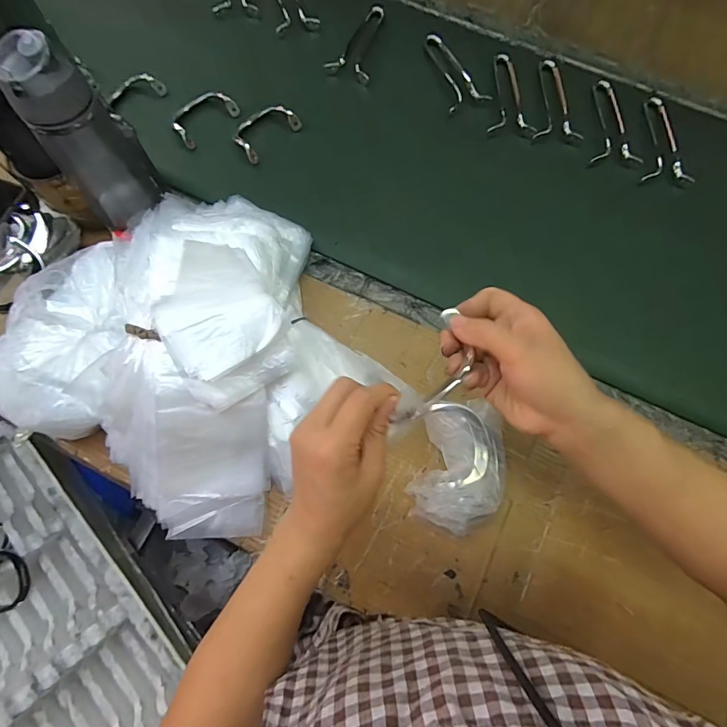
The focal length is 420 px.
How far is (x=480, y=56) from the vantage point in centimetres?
67.3

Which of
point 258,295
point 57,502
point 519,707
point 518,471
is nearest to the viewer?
point 519,707

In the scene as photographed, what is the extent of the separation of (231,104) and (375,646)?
701 millimetres

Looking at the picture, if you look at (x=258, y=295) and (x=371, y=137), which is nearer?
(x=258, y=295)

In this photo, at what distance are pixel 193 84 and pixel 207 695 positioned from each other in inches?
28.43

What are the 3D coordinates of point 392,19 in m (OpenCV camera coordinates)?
(0.048, -0.569, 0.698)

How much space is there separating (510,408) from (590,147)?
0.525 metres

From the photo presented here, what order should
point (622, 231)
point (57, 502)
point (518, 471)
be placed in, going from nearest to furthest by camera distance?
point (518, 471) → point (622, 231) → point (57, 502)

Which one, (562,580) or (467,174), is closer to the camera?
(562,580)

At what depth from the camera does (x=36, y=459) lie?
2.123 feet

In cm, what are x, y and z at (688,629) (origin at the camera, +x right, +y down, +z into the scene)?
(33.3, 27.3, 43.3)

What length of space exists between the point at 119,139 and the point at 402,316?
363 millimetres

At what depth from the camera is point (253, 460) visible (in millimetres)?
452

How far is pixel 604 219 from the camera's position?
569mm

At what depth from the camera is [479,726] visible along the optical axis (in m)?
0.219

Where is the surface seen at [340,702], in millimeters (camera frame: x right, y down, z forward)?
(-13, 200, 248)

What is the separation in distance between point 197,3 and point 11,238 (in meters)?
0.495

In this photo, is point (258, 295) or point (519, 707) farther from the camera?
point (258, 295)

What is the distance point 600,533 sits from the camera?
0.464 metres

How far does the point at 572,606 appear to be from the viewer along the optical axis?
451mm

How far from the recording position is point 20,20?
1.240ft

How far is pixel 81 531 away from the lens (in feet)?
2.051

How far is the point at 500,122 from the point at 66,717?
1.039 metres
